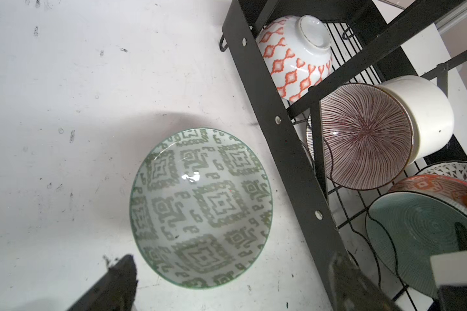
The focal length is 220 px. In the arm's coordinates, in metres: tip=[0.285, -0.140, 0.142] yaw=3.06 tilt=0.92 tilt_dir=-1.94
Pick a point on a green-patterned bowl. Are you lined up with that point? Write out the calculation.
Green-patterned bowl: pixel (201, 209)
Going straight down, the gripper lands at: (185, 252)
Gap right in the picture ≈ 0.016 m
Gap up in the picture ≈ 0.036 m
Picture right, in the arm's axes = (cos(yaw), sin(yaw)) = (cos(3.06), sin(3.06)) = (-0.997, 0.082)
Picture up, in the arm's axes = (-sin(yaw), cos(yaw)) = (-0.082, -0.997)
Move = gap right · picture right + gap up · picture up = 0.016 · (-0.997, 0.082) + 0.036 · (-0.082, -0.997) = (-0.019, -0.035) m
Goal = tip + move = (0.285, -0.140) + (-0.019, -0.035) = (0.266, -0.175) m
Distance to move = √((-0.019)² + (-0.035)²) = 0.040 m
Lined up (within 0.02 m)? 0.040 ≥ 0.02, so no
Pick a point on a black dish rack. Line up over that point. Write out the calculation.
Black dish rack: pixel (292, 138)
Going straight down, the gripper lands at: (185, 252)
Gap right in the picture ≈ 0.087 m
Gap up in the picture ≈ 0.093 m
Picture right, in the arm's axes = (cos(yaw), sin(yaw)) = (cos(3.06), sin(3.06)) = (-0.997, 0.082)
Picture up, in the arm's axes = (-sin(yaw), cos(yaw)) = (-0.082, -0.997)
Move = gap right · picture right + gap up · picture up = 0.087 · (-0.997, 0.082) + 0.093 · (-0.082, -0.997) = (-0.094, -0.086) m
Goal = tip + move = (0.285, -0.140) + (-0.094, -0.086) = (0.191, -0.226) m
Distance to move = √((-0.094)² + (-0.086)²) = 0.127 m
Lined up already (within 0.02 m)? 0.127 ≥ 0.02, so no
